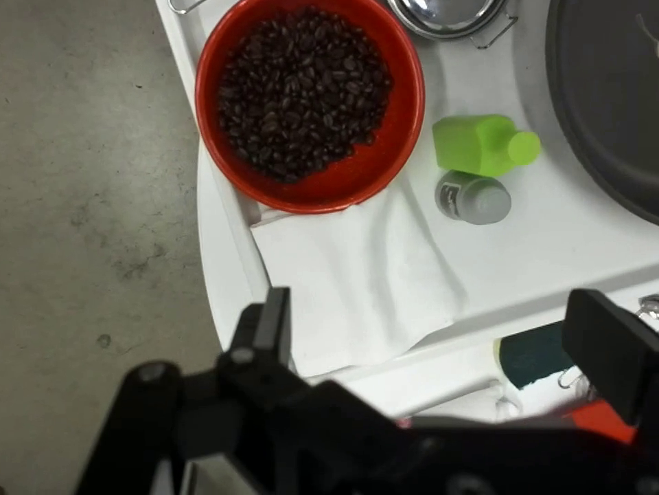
In three-dimensional space, how far apart are the white rectangular tray seen at column 529, row 247 and the bright green bottle seen at column 485, row 144? Use meters. No need to be exact.
0.15 m.
In three-dimensional space, how far apart are the round red bowl seen at column 379, row 164 and the small grey bottle seen at column 473, row 199? Use meters. No need to be exact.
0.08 m.
In three-dimensional space, how far apart are the small soft white cloth towel seen at column 364, row 289 and the point at column 215, row 35? Use meters. No need to be exact.
0.22 m.
In three-dimensional space, how far apart are the point at column 119, row 325 and the point at column 353, row 309? Use meters. No need to be exact.
0.99 m.
In three-dimensional space, how far apart are the point at column 213, row 20 and the point at column 625, row 283? Use meters. No need to be exact.
0.41 m.
In three-dimensional space, how far apart are the point at column 441, row 390 and the point at column 112, row 105? Use meters. No need to be exact.
0.97 m.
How much farther away does the small soft white cloth towel seen at column 364, row 289 sit than the bright green bottle seen at column 485, row 144? Use meters. No need to be exact.
0.08 m.
What depth does the camera see the small grey bottle seen at column 473, row 199 at? Use meters. No need to be exact.
0.37 m.
